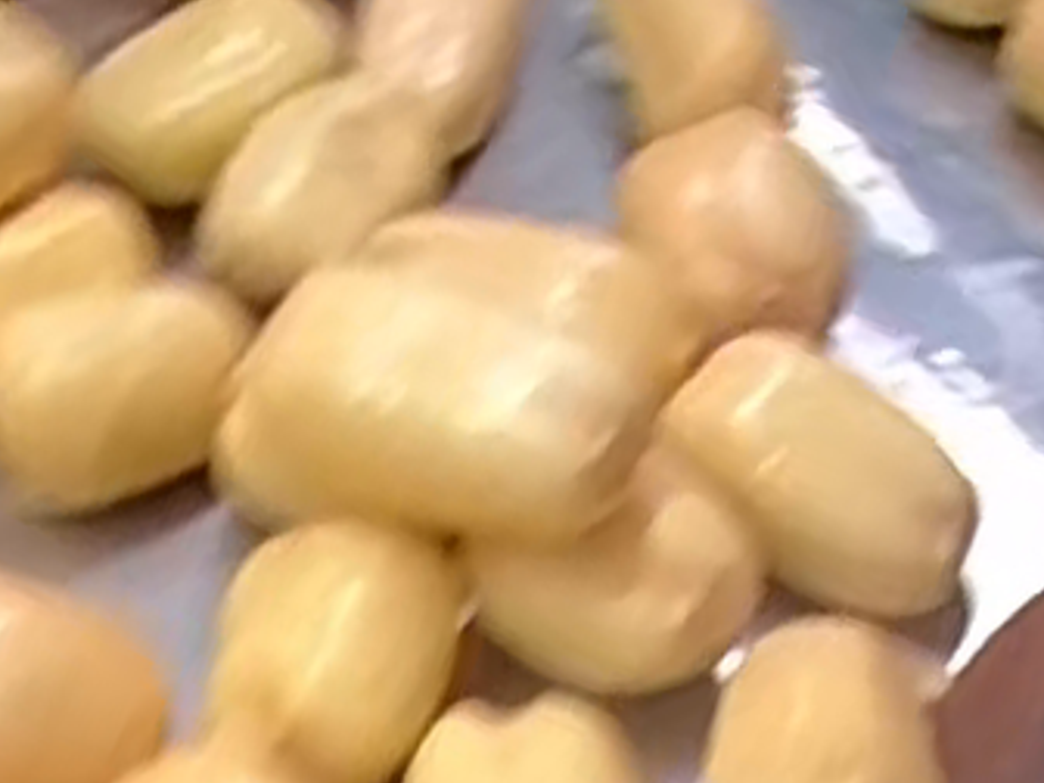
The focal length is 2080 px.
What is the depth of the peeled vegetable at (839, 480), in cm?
81.2
